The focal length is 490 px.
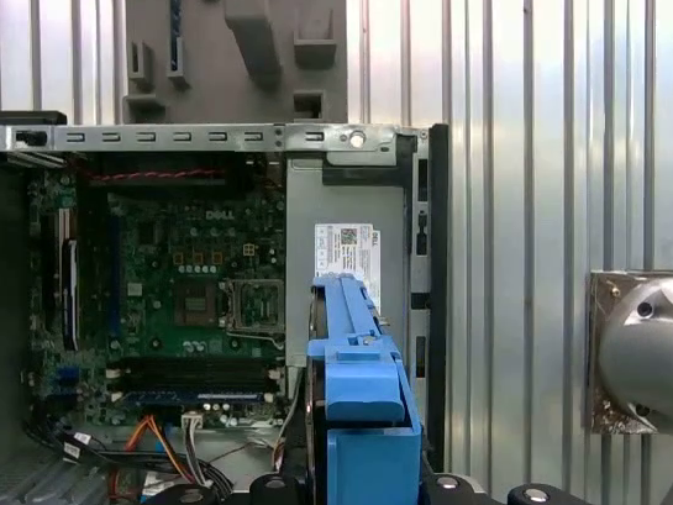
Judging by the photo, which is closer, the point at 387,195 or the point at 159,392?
the point at 387,195

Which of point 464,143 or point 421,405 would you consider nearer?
point 421,405

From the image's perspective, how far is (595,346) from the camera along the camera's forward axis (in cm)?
48.2

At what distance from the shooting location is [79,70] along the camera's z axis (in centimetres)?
46.9

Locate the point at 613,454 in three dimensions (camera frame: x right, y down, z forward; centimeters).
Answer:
(27.7, 20.3, 49.1)

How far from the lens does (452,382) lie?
486 millimetres

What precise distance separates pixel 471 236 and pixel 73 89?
41.4cm

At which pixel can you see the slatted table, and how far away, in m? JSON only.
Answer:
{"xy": [546, 146], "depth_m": 0.486}

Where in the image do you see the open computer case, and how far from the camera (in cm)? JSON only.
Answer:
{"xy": [238, 140], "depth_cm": 30.3}

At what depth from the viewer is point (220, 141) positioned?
0.30 meters

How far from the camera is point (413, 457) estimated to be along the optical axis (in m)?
0.11

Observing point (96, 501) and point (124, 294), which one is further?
point (124, 294)

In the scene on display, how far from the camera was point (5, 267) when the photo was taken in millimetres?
416

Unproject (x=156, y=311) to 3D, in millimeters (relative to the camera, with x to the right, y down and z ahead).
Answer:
(-170, 56, 455)

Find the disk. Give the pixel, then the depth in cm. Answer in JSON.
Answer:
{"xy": [363, 430], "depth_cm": 10.8}

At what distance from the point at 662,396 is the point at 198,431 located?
41.4cm

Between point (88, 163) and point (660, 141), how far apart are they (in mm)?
515

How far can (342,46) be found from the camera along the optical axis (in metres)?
0.48

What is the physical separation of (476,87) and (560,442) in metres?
0.36

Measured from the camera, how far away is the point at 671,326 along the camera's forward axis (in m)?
0.42
